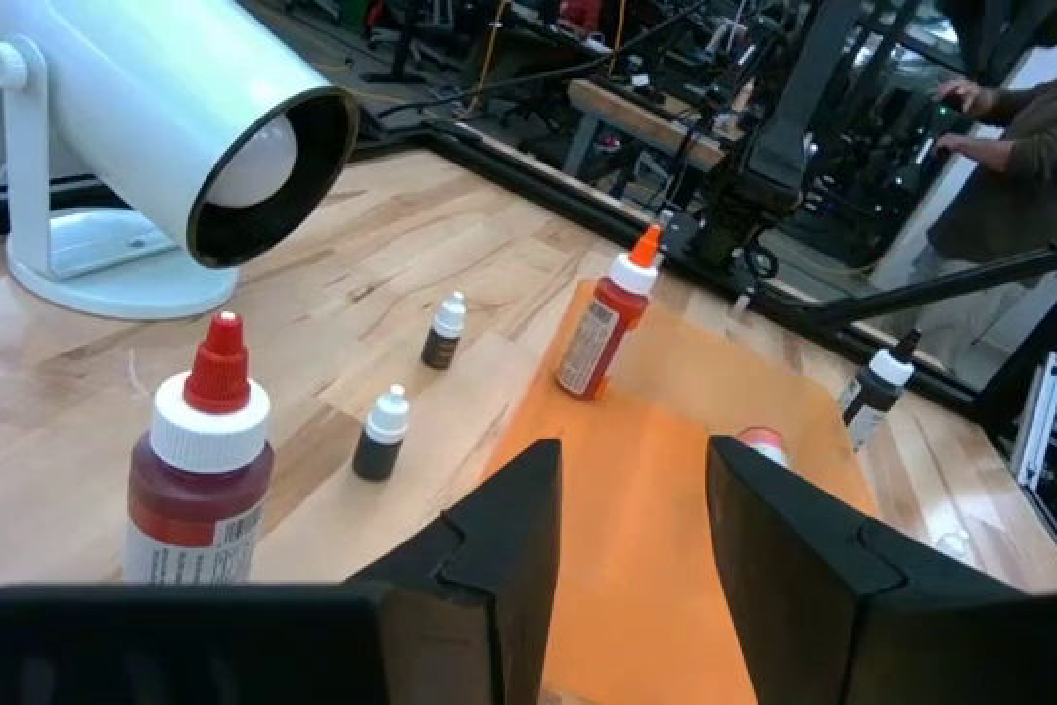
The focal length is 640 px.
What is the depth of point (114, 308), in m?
0.314
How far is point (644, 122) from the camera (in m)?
2.129
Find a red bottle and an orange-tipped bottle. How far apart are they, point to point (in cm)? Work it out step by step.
Red bottle: at (200, 469), depth ≈ 16.2 cm
Orange-tipped bottle: at (619, 306), depth ≈ 39.0 cm
Difference in the image plane ≈ 13.6 cm
Depth difference = 39.0 - 16.2 = 22.8 cm
Straight-line distance = sqrt(difference in the image plane^2 + depth difference^2) = sqrt(13.6^2 + 22.8^2) = 26.5 cm
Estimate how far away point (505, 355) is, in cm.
43.7
